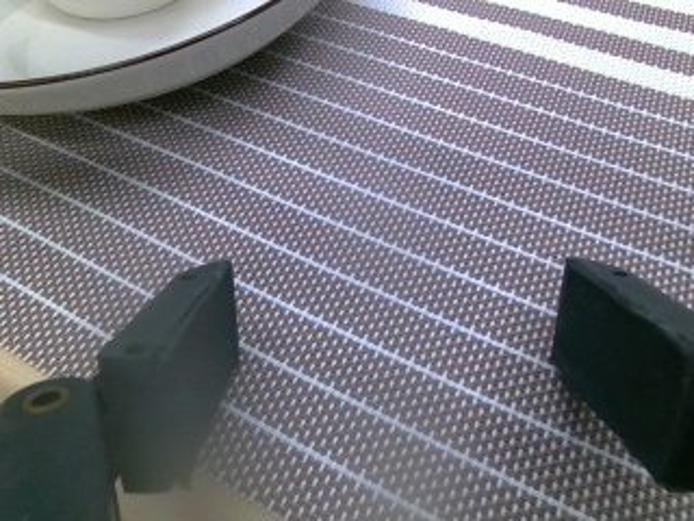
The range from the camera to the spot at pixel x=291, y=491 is 9.2 cm.
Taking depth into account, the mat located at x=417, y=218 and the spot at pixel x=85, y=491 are 9.4 cm apart.
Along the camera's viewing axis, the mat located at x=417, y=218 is 12.3 cm out.
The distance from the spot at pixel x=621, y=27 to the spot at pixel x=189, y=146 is 15.0 cm.
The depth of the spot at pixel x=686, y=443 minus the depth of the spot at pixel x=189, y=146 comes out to -7.6 cm.
